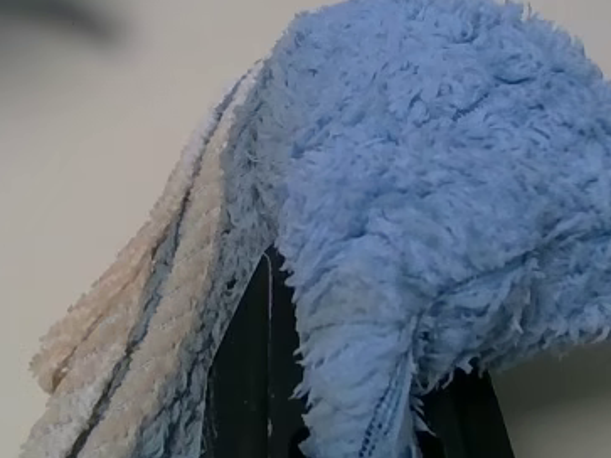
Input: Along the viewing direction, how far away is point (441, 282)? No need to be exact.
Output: ~3 in
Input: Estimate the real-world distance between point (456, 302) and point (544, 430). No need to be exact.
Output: ~2 in
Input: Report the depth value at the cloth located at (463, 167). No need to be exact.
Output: ~4 in
